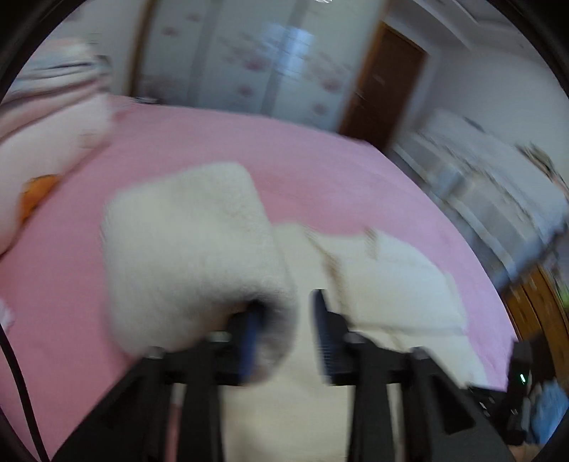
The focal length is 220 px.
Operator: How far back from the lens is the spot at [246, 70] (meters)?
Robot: 1.464 m
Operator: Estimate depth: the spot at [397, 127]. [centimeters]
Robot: 252.5 cm
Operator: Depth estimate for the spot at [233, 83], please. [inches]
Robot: 60.6 in
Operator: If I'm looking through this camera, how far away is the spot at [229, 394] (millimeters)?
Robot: 189 mm
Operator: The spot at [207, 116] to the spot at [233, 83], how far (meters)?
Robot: 0.915 m
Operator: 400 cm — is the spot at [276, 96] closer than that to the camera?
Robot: yes
